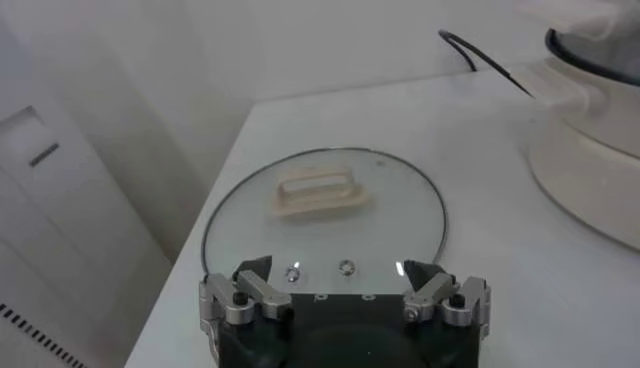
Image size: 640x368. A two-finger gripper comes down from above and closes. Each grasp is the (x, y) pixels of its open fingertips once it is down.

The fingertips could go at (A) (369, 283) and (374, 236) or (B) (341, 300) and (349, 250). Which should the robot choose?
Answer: B

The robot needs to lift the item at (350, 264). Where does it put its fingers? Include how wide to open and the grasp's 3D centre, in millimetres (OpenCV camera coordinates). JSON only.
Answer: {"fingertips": [[327, 276], [367, 271]], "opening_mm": 38, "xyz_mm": [25, 85, 318]}

